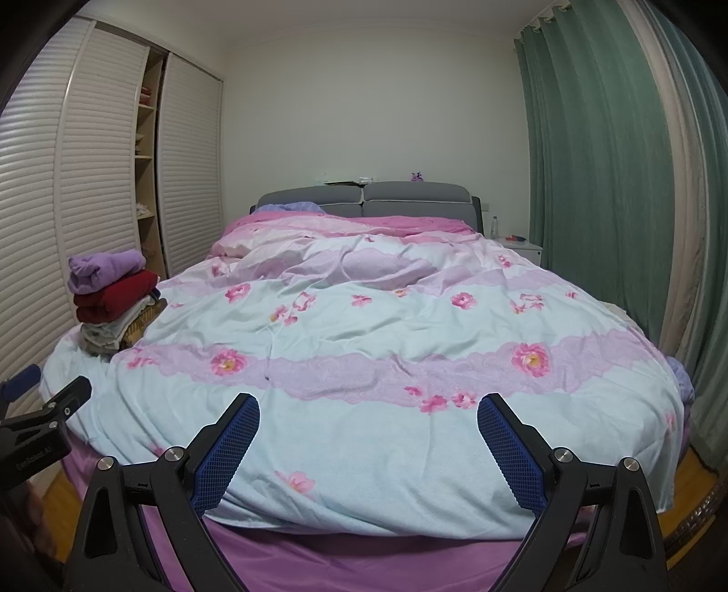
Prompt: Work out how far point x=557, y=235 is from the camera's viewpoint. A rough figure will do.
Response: Roughly 1.8 m

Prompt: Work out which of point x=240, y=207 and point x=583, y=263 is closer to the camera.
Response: Point x=583, y=263

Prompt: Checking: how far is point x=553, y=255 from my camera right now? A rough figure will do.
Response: Roughly 1.9 m

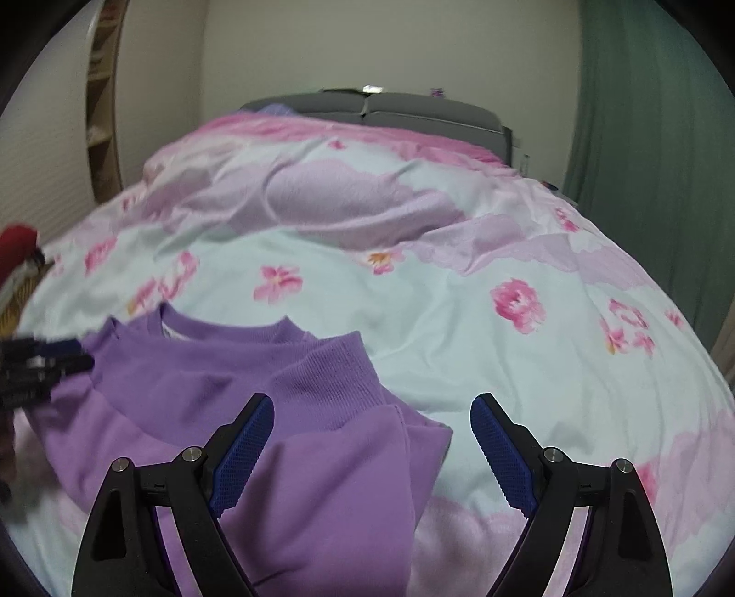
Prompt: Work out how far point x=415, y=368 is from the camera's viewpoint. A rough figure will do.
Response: Roughly 0.2 m

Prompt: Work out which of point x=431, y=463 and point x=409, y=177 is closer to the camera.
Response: Point x=431, y=463

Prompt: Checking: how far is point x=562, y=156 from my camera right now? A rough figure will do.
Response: Roughly 1.5 m

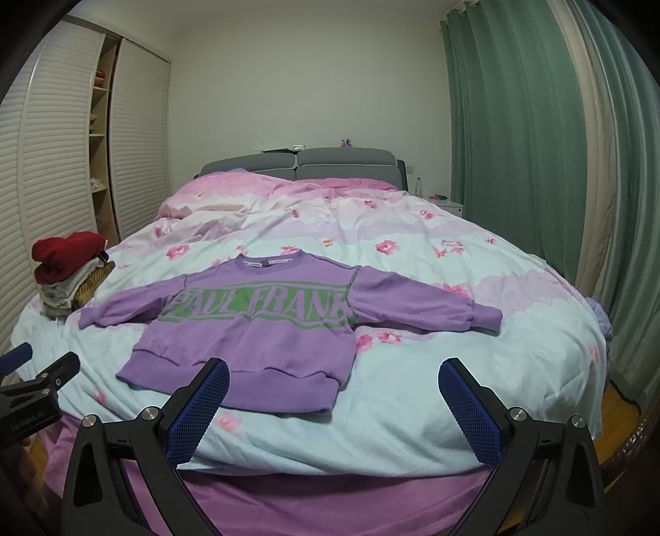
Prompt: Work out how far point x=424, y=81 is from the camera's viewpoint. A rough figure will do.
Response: Roughly 1.8 m

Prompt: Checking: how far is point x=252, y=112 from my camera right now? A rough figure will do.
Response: Roughly 1.9 m

